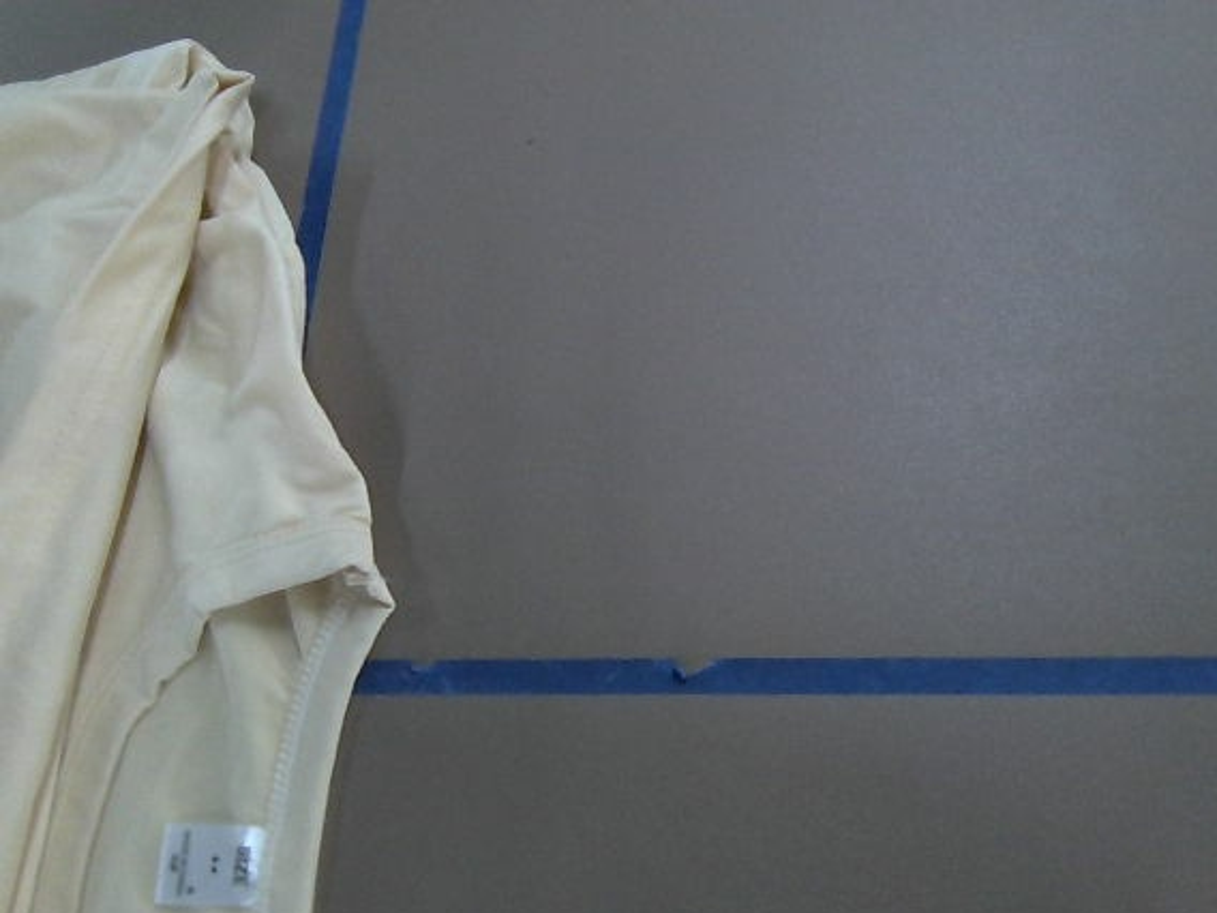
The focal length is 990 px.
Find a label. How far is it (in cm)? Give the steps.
Position in the image: (211, 862)
Opposite edges: (159, 864), (260, 864)
Size in the image = 260 − 159 = 101 px
Actual size ≈ 2.8 cm
Distance = focal length × actual size / size in the image = 990 × 2.8 / 101 = 27.4 cm
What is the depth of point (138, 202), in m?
0.322
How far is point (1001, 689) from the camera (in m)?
0.260
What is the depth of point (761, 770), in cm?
25.9
